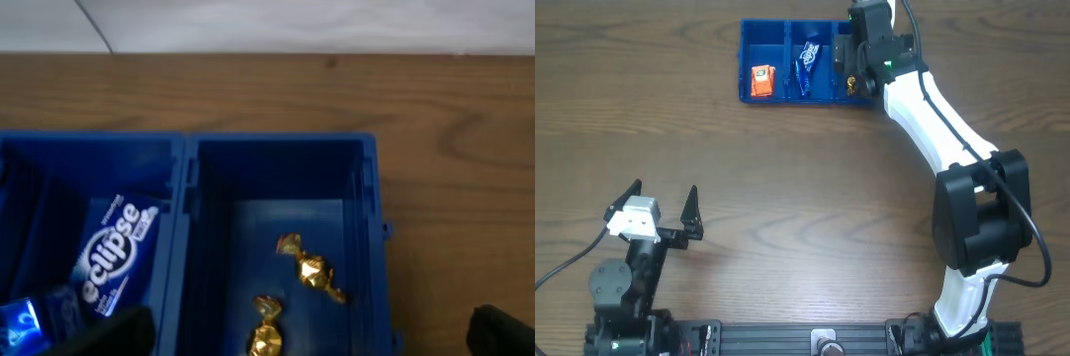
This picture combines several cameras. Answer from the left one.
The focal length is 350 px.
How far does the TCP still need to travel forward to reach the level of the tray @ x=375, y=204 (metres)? 0.077 m from the fingertips.
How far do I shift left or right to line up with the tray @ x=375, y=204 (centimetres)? Estimate: 2.7 cm right.
